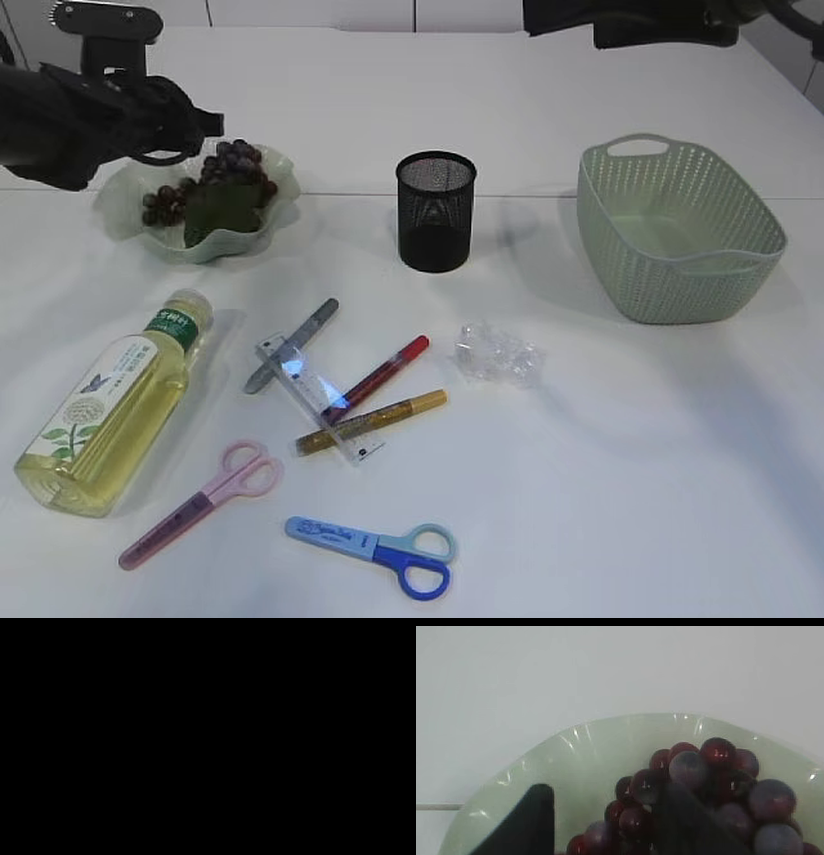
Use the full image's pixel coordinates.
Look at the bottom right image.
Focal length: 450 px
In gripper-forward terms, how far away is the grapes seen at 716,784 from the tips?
8.9 centimetres
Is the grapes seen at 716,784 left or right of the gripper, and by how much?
right 5.4 centimetres
